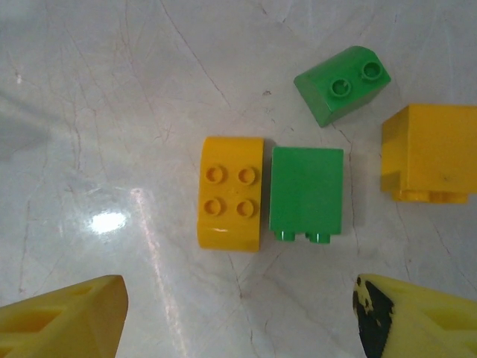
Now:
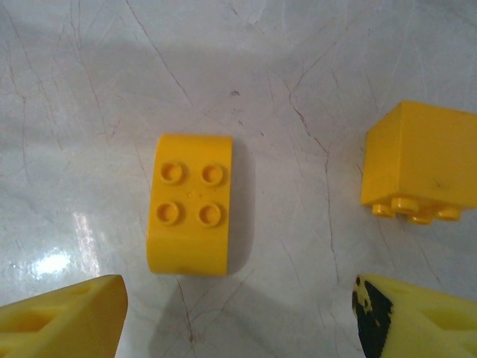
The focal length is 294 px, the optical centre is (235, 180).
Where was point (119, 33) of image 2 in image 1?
[163, 44]
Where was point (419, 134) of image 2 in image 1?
[431, 132]
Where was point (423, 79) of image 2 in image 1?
[450, 63]
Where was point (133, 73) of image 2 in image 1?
[178, 81]
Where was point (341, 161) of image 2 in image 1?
[364, 150]
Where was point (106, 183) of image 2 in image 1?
[166, 178]
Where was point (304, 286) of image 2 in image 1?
[329, 257]
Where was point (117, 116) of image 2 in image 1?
[169, 121]
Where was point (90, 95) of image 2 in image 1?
[145, 104]
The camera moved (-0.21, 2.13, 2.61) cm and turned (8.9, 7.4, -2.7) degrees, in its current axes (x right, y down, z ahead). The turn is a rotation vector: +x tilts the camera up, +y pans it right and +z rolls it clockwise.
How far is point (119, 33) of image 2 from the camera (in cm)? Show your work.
In image 1: (163, 44)
Lens distortion: small
Corrected for the turn = (163, 44) rotated by (-8.9, -7.4, 2.7) degrees = (132, 88)
Disparity in y = 88 − 33 = 55 px
Pixels from centre = 88 − 180 = -92 px
Depth = (focal length × move down − pixels from centre × move ahead) / disparity = (294 × 2.13 − (-92) × 2.61) / 55 = (626.22 − (-240.12)) / 55 = 866.34 / 55 = 15.8 cm
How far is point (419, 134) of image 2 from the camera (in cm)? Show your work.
In image 1: (431, 132)
Lens distortion: small
Corrected for the turn = (431, 132) rotated by (-8.9, -7.4, 2.7) degrees = (379, 188)
Disparity in y = 188 − 134 = 54 px
Pixels from centre = 188 − 180 = 8 px
Depth = (focal length × move down − pixels from centre × move ahead) / disparity = (294 × 2.13 − 8 × 2.61) / 54 = (626.22 − 20.88) / 54 = 605.34 / 54 = 11.2 cm
